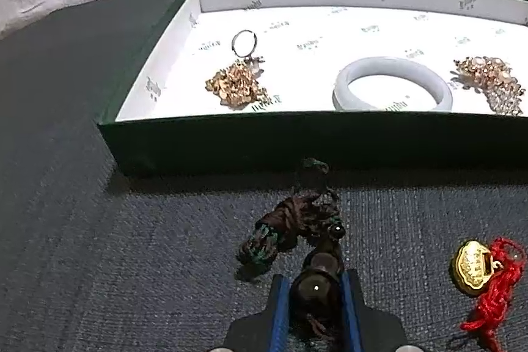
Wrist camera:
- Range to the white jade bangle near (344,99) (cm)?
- 19.6 cm
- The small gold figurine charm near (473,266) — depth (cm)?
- 13.3 cm
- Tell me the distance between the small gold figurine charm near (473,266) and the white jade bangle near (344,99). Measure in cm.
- 11.0 cm
